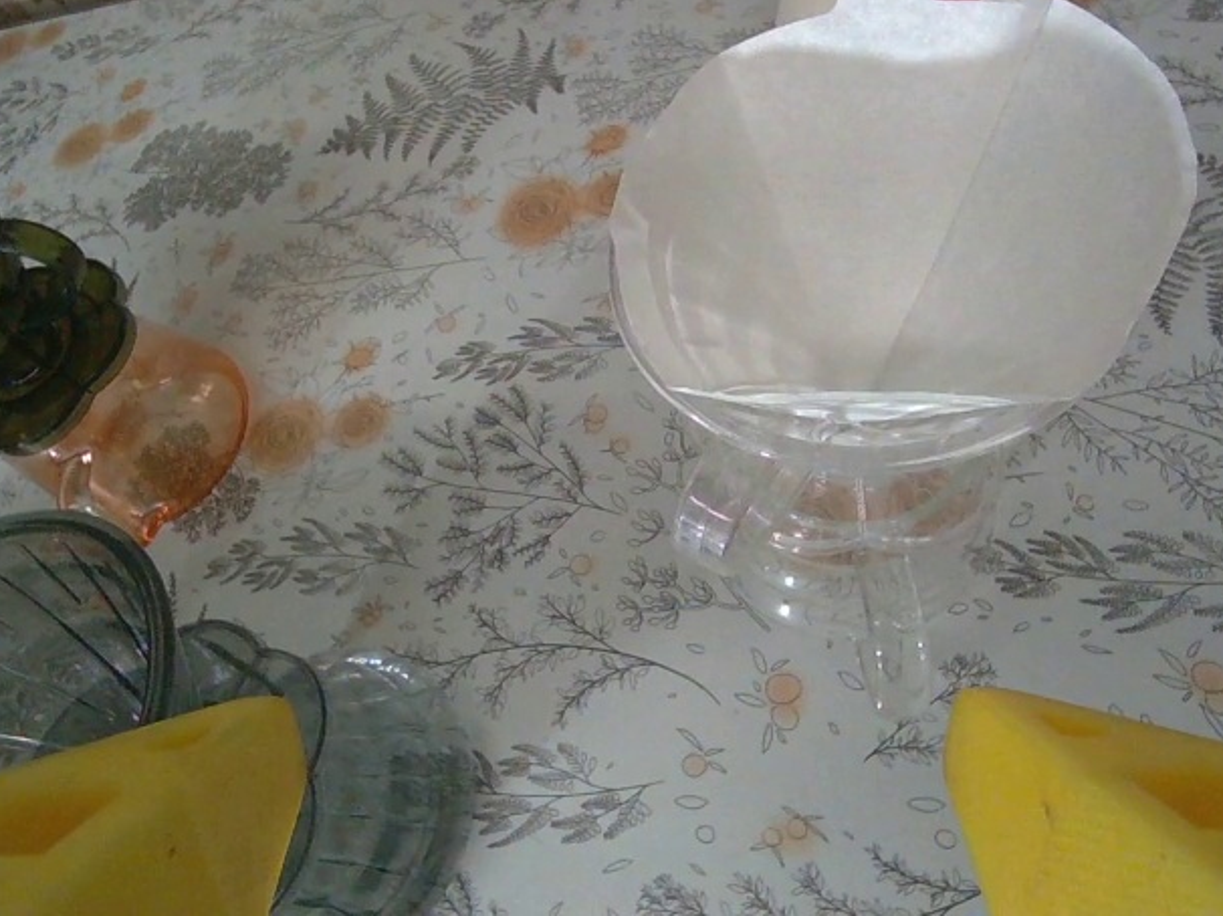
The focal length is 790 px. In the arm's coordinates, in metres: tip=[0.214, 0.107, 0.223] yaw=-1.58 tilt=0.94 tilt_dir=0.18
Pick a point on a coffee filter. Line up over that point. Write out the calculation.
Coffee filter: at (901, 190)
Spot straight below the gripper: (773, 800)
Offset right in the image ≈ 0.056 m
Offset up in the image ≈ 0.123 m
Image right, in the arm's axes = (cos(yaw), sin(yaw)) = (cos(-1.58), sin(-1.58)) = (-0.009, -1.000)
Image up, in the arm's axes = (-sin(yaw), cos(yaw)) = (1.000, -0.009)
Move = offset right × image right + offset up × image up = 0.056 × (-0.009, -1.000) + 0.123 × (1.000, -0.009) = (0.122, -0.057) m
Goal = tip + move = (0.214, 0.107) + (0.122, -0.057) = (0.336, 0.050) m
Distance to move = √(0.122² + (-0.057)²) = 0.135 m
Lined up already (within 0.02 m)? 0.135 ≥ 0.02, so no
